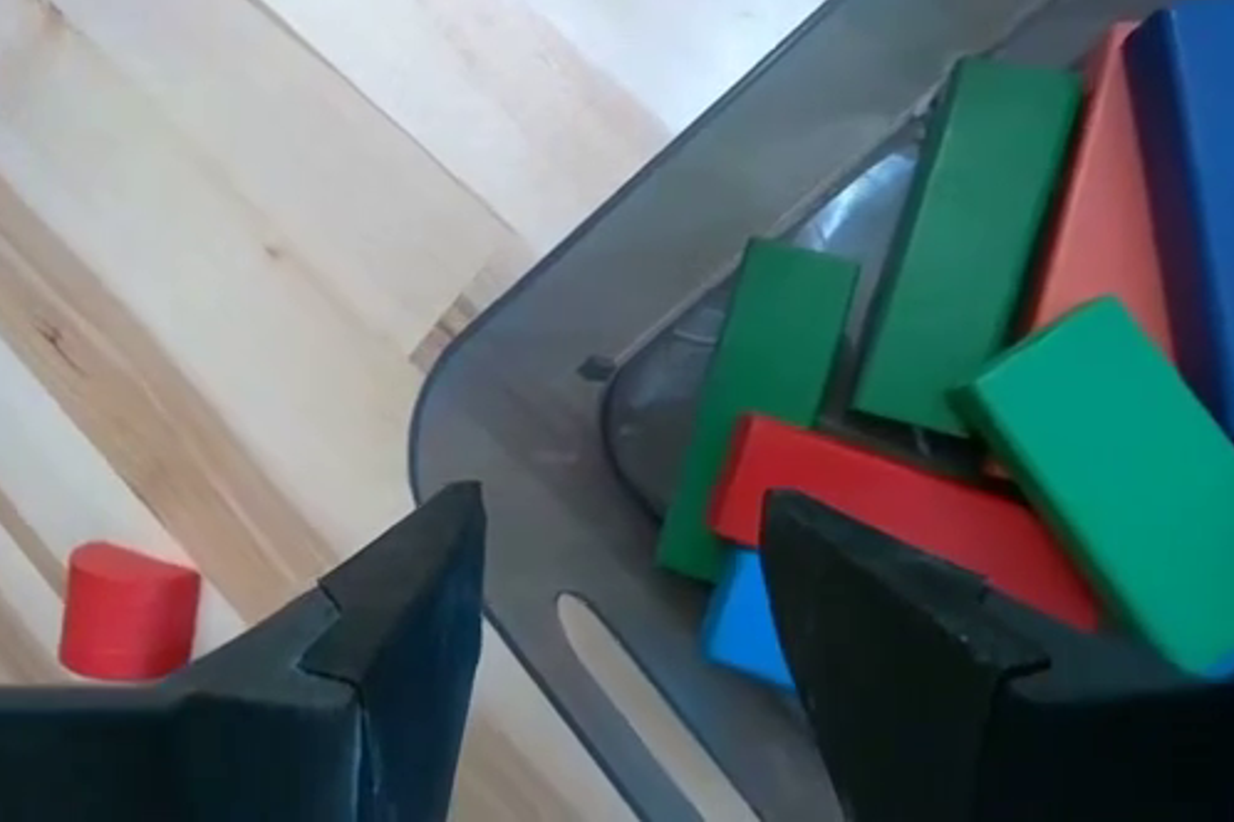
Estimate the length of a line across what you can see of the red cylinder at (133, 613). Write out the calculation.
Physical size: about 3.5 cm
Edges: (63, 605), (195, 621)
Size in the image = sqrt((195 - 63)^2 + (621 - 605)^2) = 133 px
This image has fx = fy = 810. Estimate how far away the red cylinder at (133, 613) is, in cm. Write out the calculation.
Distance = focal length * physical size / size in the image = 810 * 3.5 / 133 = 21.3 cm
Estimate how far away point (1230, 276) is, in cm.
13.5
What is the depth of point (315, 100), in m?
0.218
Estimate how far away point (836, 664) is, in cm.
8.3
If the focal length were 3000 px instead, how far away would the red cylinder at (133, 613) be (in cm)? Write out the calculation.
Distance = focal length * physical size / size in the image = 3000 * 3.5 / 133 = 78.9 cm
